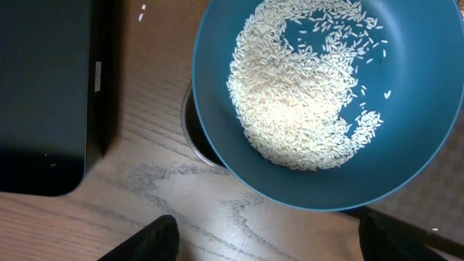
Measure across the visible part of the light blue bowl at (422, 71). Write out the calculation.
True size ≈ 19.8 cm
Opposite edges: (194, 95), (463, 95)
Size in the image = 463 - 194 = 269 px
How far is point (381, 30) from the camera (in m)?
0.233
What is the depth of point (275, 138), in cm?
23.9
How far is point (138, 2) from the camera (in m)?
0.218
